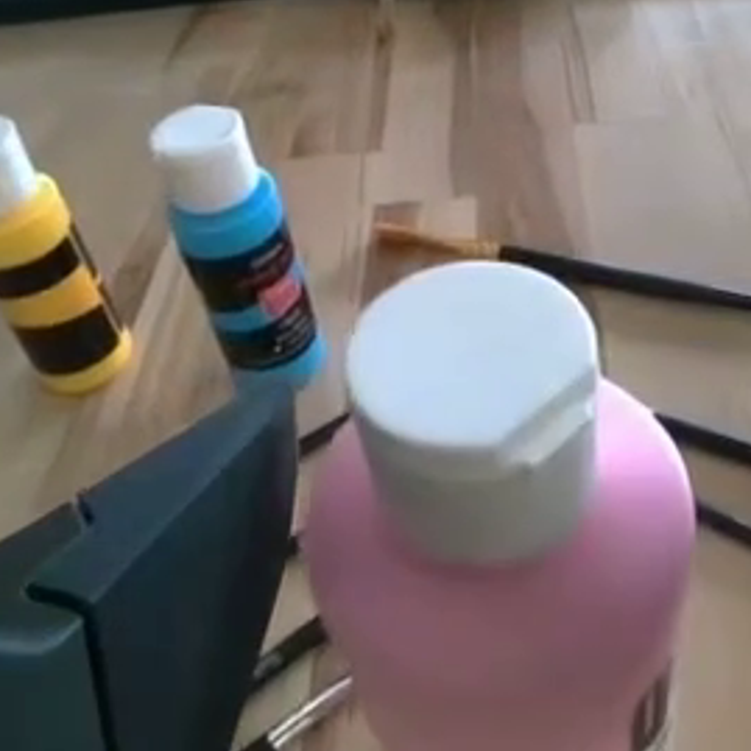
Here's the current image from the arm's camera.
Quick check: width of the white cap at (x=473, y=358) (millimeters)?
around 24 millimeters
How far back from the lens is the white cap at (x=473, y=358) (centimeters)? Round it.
around 9 centimeters
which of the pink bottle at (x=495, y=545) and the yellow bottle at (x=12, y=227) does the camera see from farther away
the yellow bottle
